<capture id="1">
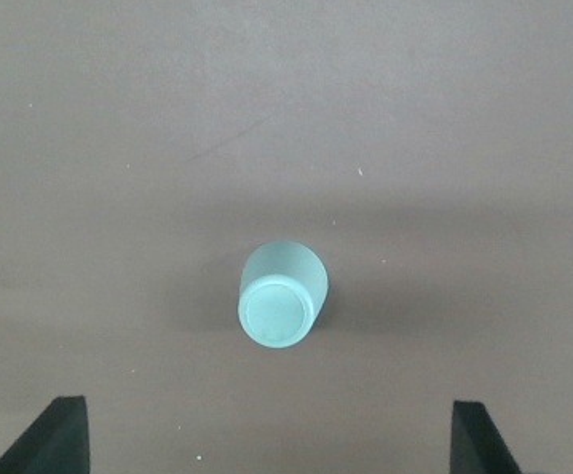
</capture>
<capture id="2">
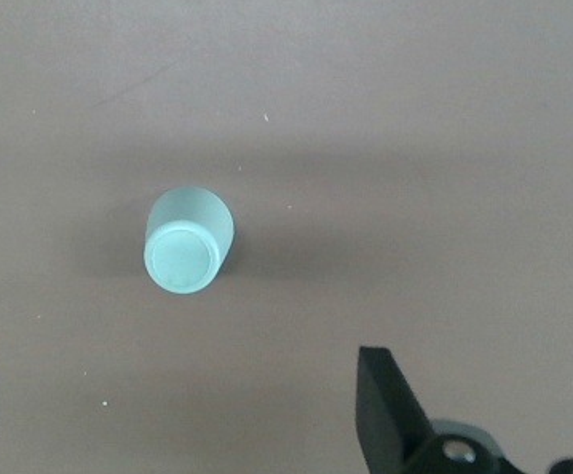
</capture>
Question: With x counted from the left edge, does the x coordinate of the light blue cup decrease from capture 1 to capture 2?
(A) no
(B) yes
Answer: (B)

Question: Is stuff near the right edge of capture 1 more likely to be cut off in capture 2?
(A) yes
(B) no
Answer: (B)

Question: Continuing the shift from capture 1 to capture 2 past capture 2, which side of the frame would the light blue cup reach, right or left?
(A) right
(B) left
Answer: (B)

